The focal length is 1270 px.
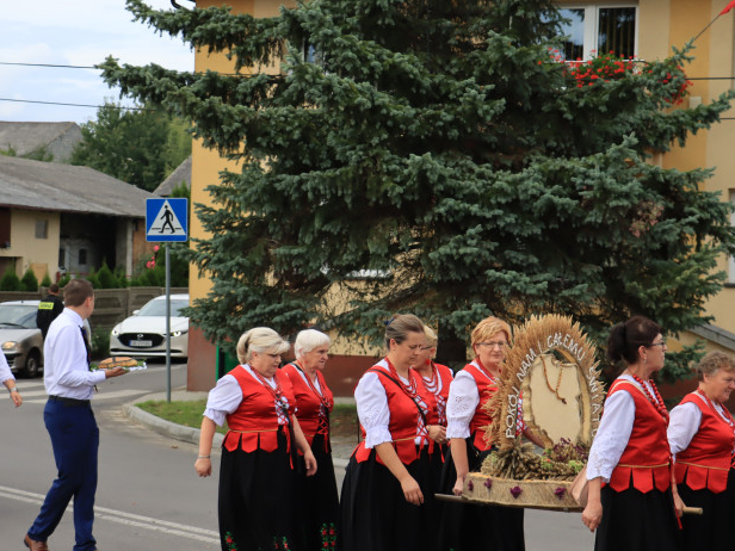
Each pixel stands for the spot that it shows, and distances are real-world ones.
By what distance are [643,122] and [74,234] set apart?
40.8 m

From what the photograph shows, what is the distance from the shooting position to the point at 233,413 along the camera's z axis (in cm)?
778

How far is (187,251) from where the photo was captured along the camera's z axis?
1726 cm

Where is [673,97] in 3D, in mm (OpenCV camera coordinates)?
(3690, -2150, 15368)

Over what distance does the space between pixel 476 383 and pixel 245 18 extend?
10.4 m

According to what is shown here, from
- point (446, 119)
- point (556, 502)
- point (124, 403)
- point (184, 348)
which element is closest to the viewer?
point (556, 502)

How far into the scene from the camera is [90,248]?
179 ft

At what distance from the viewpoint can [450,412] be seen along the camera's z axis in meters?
6.81

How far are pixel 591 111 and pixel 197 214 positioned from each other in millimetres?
5631

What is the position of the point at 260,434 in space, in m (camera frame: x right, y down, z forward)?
(-0.66, 0.98, 7.78)

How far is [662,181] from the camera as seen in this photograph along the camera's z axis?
15.1 m

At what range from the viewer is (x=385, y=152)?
14536 millimetres

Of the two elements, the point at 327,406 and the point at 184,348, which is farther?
the point at 184,348

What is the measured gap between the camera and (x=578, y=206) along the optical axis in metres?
14.4

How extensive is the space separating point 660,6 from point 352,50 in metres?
7.72

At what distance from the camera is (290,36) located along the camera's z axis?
15.5m

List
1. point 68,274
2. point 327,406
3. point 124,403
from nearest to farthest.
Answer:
1. point 327,406
2. point 124,403
3. point 68,274

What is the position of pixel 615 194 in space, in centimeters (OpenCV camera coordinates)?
(273, -89, 1405)

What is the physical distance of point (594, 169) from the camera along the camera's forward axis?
14.2 meters

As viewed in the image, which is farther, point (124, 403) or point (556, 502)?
point (124, 403)

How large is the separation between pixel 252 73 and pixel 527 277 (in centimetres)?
490

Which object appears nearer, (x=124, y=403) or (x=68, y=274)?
(x=124, y=403)

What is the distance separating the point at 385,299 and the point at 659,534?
999 centimetres
